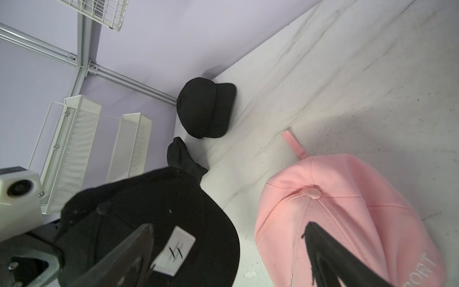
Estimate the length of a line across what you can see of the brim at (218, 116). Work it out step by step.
Real size ≈ 17.3 cm
Edges: (214, 137), (227, 83)
Apparent size = √((227 - 214)² + (137 - 83)²) = 56 px
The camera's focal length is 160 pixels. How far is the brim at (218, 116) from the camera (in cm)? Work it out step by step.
Distance from the camera = focal length × real size / apparent size = 160 × 17.3 / 56 = 49.4 cm
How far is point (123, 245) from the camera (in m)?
0.075
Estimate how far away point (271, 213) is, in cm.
22.0
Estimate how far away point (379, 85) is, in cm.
25.1
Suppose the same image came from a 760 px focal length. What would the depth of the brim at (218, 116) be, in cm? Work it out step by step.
Distance from the camera = focal length × real size / apparent size = 760 × 17.3 / 56 = 234.8 cm
